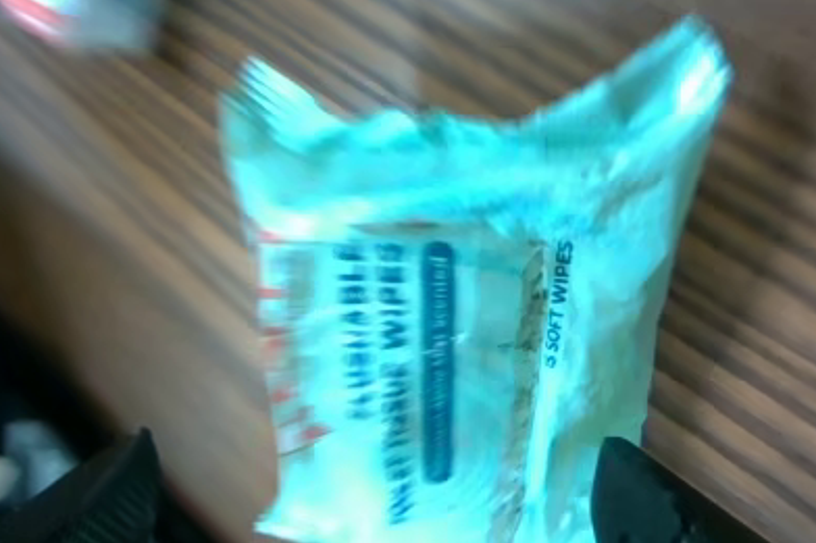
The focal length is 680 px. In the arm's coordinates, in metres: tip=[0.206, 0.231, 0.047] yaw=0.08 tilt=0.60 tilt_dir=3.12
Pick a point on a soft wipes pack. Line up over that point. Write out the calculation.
Soft wipes pack: pixel (442, 327)
Going straight down, the gripper lands at: (445, 395)
Gap right in the image ≈ -0.001 m
Gap up in the image ≈ 0.013 m
Image right, in the arm's axes = (cos(yaw), sin(yaw)) = (cos(0.08), sin(0.08)) = (0.997, 0.080)
Image up, in the arm's axes = (-sin(yaw), cos(yaw)) = (-0.080, 0.997)
Move = gap right × image right + gap up × image up = -0.001 × (0.997, 0.080) + 0.013 × (-0.080, 0.997) = (-0.002, 0.013) m
Target = tip + move = (0.206, 0.231) + (-0.002, 0.013) = (0.204, 0.244) m
Distance to move = √((-0.002)² + 0.013²) = 0.013 m
Lined up before moving (within 0.02 m)? 0.013 < 0.02, so yes
